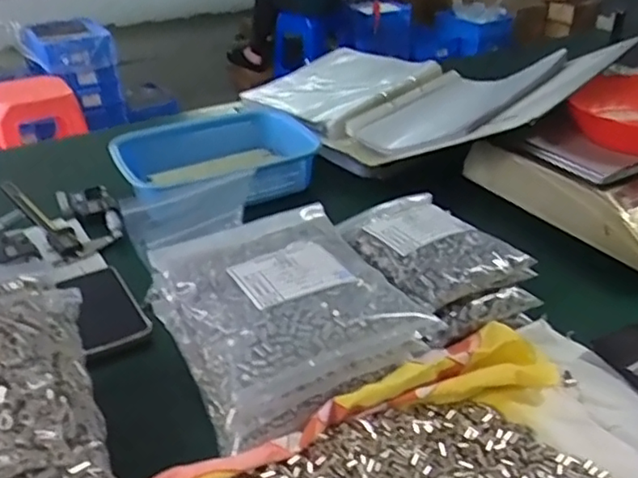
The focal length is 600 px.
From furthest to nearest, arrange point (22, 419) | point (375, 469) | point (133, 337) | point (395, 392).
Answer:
point (133, 337)
point (395, 392)
point (375, 469)
point (22, 419)

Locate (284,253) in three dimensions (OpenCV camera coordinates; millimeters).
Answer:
(-33, 14, 564)

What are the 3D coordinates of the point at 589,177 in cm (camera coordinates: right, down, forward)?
(32.5, -7.4, 71.7)

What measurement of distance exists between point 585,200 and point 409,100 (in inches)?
15.74

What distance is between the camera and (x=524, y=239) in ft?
2.794

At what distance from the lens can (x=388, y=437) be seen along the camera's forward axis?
490 millimetres

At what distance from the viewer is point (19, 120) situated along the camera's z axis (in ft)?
7.478

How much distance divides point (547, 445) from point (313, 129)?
64.4cm

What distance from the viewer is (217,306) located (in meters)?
0.517

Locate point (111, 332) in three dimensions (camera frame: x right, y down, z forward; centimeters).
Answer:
(-21.8, 9.8, 62.7)

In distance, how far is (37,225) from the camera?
854 mm

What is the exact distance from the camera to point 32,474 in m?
0.373

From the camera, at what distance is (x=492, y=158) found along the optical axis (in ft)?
2.714

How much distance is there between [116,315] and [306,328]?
26.8cm

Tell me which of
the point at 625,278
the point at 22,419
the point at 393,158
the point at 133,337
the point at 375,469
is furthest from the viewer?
the point at 393,158

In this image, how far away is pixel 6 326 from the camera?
44.5 cm

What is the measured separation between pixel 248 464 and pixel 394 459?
0.115 metres

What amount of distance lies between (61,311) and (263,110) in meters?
0.623

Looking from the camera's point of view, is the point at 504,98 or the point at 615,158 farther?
the point at 504,98

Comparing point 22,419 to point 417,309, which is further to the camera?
point 417,309

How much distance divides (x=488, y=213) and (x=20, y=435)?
0.690m

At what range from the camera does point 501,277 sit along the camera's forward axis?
0.582 metres

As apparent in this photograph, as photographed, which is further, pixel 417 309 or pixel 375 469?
pixel 417 309
